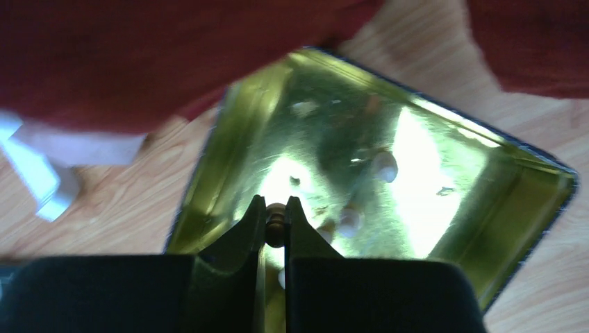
Query: What is the depth value of the surface at (371, 305)? Use millimetres.
Result: about 30 millimetres
Query: Depth to the surface at (435, 266), please. Use millimetres.
Result: about 33 millimetres
Query: What distance is the surface at (442, 71) from the camera at? Use millimetres.
Result: about 184 millimetres
Query: What's the depth of the surface at (307, 94) in this frame? Use millimetres.
Result: about 203 millimetres
Query: Which one is closer to the lens, the surface at (570, 231) or the surface at (180, 137), in this image?
Result: the surface at (570, 231)
Query: Quick one: depth of the surface at (246, 81)? Use millimetres.
Result: about 180 millimetres
Query: distance from the surface at (435, 266) to the surface at (371, 305)? Use millimetres.
Result: about 9 millimetres
